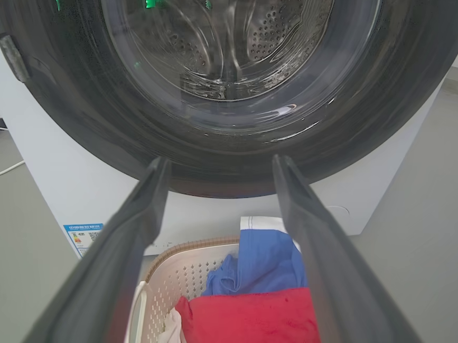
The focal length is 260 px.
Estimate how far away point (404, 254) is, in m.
0.578
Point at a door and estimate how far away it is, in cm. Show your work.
Pixel: (399, 95)
Edge pixels: (19, 80), (441, 80)
Apparent size = 441 − 19 = 422 px
Real size ≈ 47.3 cm
Depth = focal length × real size / apparent size = 260 × 47.3 / 422 = 29.1 cm
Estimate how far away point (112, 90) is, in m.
0.305
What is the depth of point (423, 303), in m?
0.491
